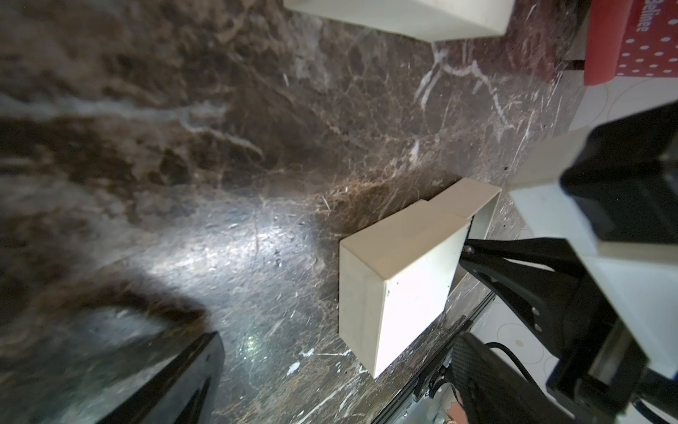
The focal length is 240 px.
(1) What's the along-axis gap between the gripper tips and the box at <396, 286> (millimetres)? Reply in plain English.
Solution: The forward offset of the box at <396, 286> from the gripper's fingertips along the gripper's pointing direction is 27mm.
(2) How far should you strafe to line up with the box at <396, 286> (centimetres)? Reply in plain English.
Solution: Laterally, the box at <396, 286> lies away from the gripper tips by 3.0cm to the right.
